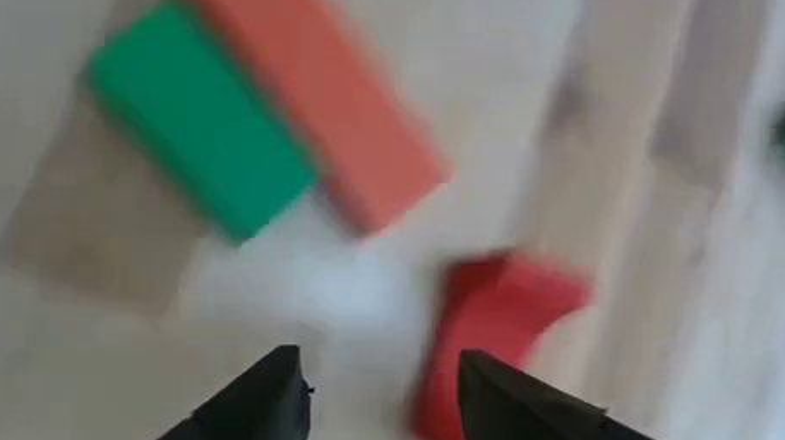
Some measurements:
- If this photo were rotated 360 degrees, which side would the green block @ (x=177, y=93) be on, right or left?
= left
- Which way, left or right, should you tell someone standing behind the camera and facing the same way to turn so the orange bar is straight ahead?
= left
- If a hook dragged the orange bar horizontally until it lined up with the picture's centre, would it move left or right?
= right
